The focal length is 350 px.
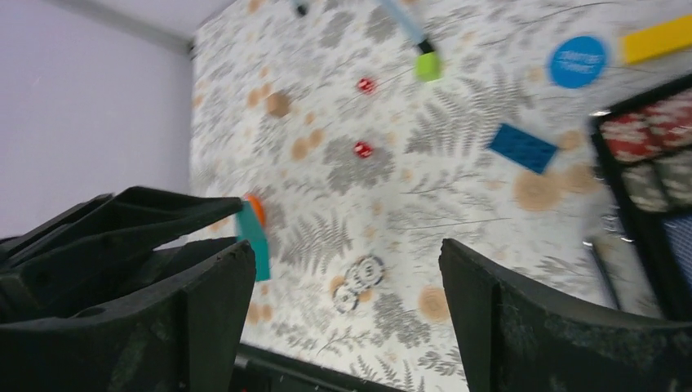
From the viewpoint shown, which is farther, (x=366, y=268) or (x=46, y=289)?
(x=366, y=268)

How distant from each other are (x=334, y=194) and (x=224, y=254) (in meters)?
0.417

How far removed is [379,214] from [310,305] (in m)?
0.187

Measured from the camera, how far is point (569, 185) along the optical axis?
1.120 feet

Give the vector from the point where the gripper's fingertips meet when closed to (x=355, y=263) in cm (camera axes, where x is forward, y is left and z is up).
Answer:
(34.9, -0.9, -7.1)

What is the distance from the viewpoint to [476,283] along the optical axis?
0.107 m

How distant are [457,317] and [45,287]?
0.620ft

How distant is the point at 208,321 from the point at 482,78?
0.400 metres

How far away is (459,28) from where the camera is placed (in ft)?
1.402

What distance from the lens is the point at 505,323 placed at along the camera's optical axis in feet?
0.286

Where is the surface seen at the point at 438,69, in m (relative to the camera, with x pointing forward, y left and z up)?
(0.435, -0.110, 0.161)

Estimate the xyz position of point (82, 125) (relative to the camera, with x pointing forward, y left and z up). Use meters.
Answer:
(0.745, 0.570, 0.159)

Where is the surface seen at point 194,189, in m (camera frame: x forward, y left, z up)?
(0.811, 0.356, 0.024)

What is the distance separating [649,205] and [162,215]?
0.357 metres

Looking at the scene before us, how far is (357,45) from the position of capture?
0.529m

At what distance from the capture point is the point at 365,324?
1.576 ft

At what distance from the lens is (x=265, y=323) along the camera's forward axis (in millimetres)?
612

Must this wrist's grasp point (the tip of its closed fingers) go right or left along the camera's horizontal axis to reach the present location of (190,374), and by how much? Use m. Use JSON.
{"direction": "left", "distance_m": 0.040}

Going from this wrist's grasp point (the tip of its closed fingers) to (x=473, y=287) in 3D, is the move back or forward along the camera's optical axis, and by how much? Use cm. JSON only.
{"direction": "back", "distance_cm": 4.1}

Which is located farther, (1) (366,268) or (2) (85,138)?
(2) (85,138)

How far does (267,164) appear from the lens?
0.645 metres

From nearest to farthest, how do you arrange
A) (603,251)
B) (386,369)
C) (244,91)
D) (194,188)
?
(603,251) → (386,369) → (244,91) → (194,188)

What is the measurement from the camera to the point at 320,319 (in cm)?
53.3

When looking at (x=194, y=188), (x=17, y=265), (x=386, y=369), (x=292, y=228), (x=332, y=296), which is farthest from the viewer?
(x=194, y=188)

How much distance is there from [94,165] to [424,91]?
0.721m

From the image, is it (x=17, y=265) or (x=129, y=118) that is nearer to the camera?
(x=17, y=265)

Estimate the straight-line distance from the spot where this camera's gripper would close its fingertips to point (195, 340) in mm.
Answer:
72
